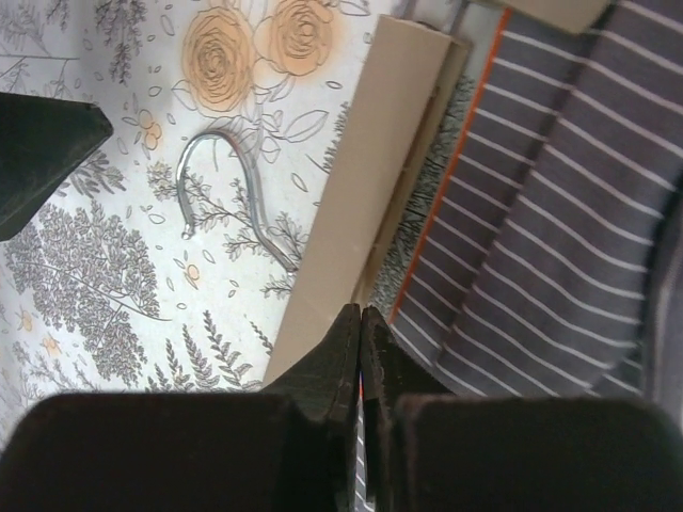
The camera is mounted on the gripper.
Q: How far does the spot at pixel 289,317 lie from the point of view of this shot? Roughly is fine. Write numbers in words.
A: one hundred seventy-three millimetres
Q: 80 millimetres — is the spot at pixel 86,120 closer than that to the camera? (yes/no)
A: no
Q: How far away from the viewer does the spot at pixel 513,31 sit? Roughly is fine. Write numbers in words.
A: one hundred twenty-two millimetres
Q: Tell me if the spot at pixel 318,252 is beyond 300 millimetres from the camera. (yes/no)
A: no
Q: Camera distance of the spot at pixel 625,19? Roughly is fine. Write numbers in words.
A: one hundred millimetres
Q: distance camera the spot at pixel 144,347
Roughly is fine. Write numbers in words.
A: two hundred fifty-four millimetres
